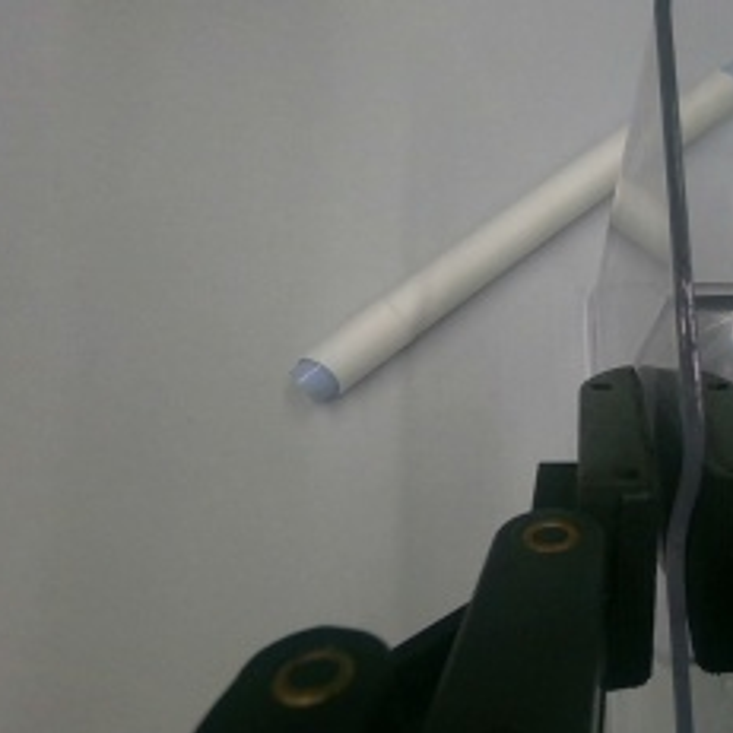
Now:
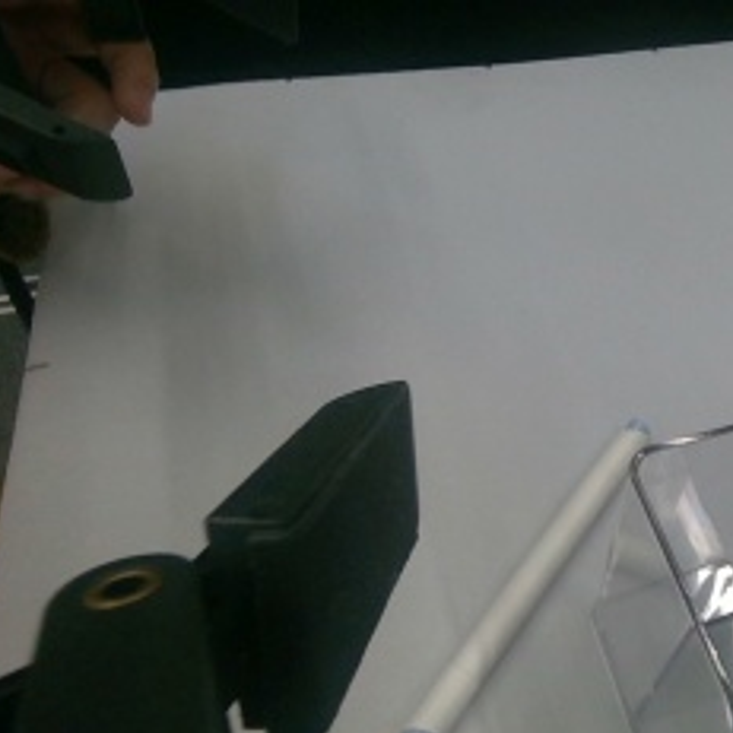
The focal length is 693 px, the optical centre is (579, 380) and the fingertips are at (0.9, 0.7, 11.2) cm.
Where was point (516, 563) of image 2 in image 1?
[510, 207]
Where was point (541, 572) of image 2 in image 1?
[535, 222]
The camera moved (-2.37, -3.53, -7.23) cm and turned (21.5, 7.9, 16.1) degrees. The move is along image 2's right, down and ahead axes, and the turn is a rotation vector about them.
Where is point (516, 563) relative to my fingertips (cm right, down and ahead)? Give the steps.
Match in image 1: (510, 207)
Lens distortion: small
Without the rotation = (510, 207) rotated by (-21.5, -7.9, -16.1) degrees = (404, 507)
Parallax in x = 404 - 516 = -112 px
Pixels from centre = 404 - 579 = -175 px
Depth = (focal length * move right - pixels from centre * move ahead) / parallax = (693 * (-2.37) - (-175) * (-7.23)) / (-112) = (-1642.41 - 1265.25) / (-112) = -2907.66 / (-112) = 26.0 cm
Right of the camera = (x - centre x) * depth / focal length = (516 - 579) * 26.0 / 693 = -2.4 cm
Down from the camera = (y - centre y) * depth / focal length = (563 - 380) * 26.0 / 693 = 6.9 cm
Offset = (right, down, depth) - fingertips = (-2.4, 6.9, 26.0) - (0.9, 0.7, 11.2) = (-3.3, 6.2, 14.8) cm
Between the fingers? no
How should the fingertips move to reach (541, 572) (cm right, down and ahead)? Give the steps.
Match in image 1: (535, 222)
Lens distortion: small
Without the rotation = (535, 222) rotated by (-21.5, -7.9, -16.1) degrees = (433, 514)
Parallax in x = 433 - 541 = -108 px
Pixels from centre = 433 - 579 = -146 px
Depth = (focal length * move right - pixels from centre * move ahead) / parallax = (693 * (-2.37) - (-146) * (-7.23)) / (-108) = (-1642.41 - 1055.58) / (-108) = -2697.99 / (-108) = 25.0 cm
Right of the camera = (x - centre x) * depth / focal length = (541 - 579) * 25.0 / 693 = -1.4 cm
Down from the camera = (y - centre y) * depth / focal length = (572 - 380) * 25.0 / 693 = 6.9 cm
Offset = (right, down, depth) - fingertips = (-1.4, 6.9, 25.0) - (0.9, 0.7, 11.2) = (-2.3, 6.2, 13.8) cm
Between the fingers? no
